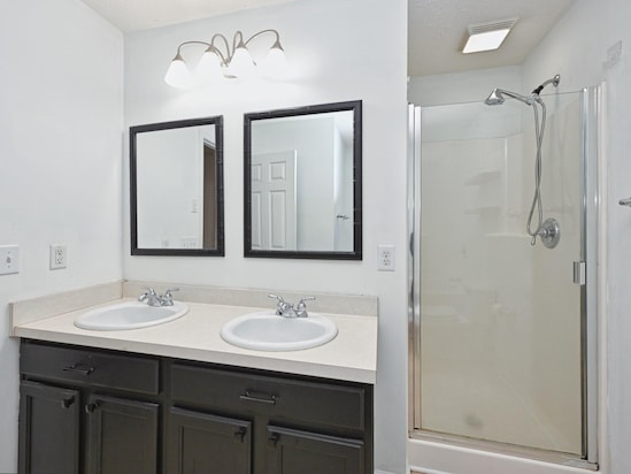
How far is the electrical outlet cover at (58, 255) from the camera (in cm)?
138.6
